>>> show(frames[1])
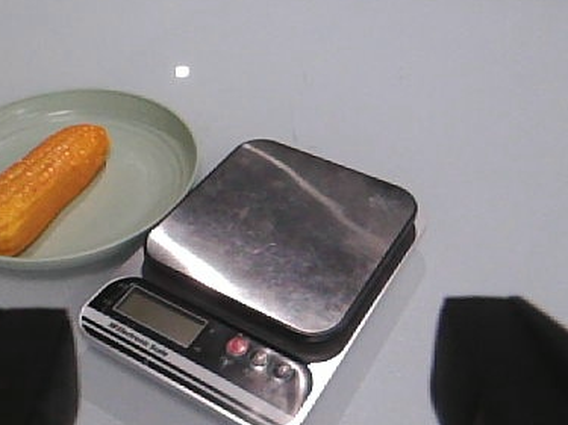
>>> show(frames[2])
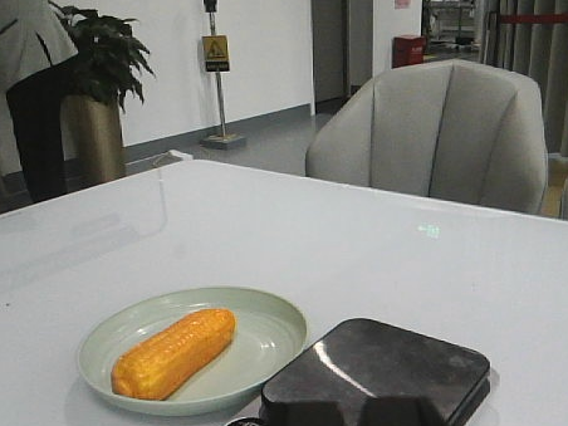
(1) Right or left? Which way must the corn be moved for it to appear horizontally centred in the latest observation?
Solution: right
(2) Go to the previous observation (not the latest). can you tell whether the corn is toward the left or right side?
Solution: left
